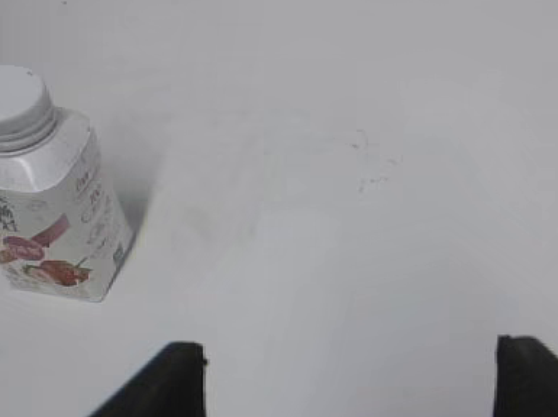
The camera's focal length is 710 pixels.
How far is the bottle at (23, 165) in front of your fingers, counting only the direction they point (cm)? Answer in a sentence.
Ignoring sideways offset, the bottle at (23, 165) is ahead of the fingertips along the gripper's axis by 19.7 centimeters.

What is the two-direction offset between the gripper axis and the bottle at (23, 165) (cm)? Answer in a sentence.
In the gripper's own frame, pointing the fingers straight at the bottle at (23, 165) calls for a shift of 13.7 centimeters to the left and 2.3 centimeters down.

